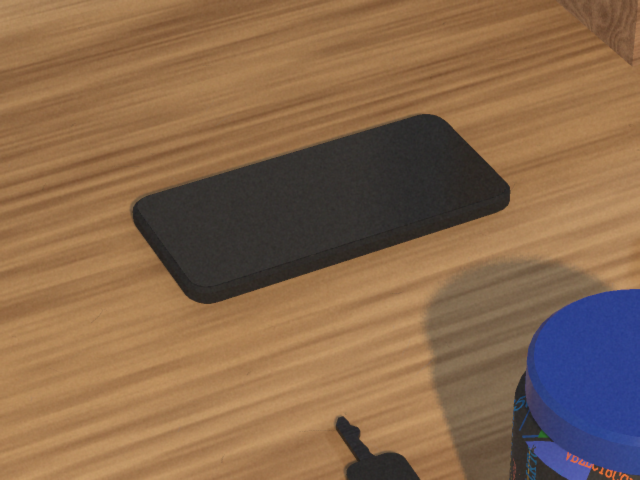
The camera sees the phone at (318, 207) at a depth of eighty-three centimetres.
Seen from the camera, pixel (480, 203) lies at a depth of eighty-three centimetres.
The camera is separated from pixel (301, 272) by eighty-one centimetres.
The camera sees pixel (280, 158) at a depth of eighty-six centimetres.
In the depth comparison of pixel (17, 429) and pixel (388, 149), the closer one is pixel (17, 429).
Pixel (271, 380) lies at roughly seventy-six centimetres from the camera.
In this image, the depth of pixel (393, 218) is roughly eighty-three centimetres.
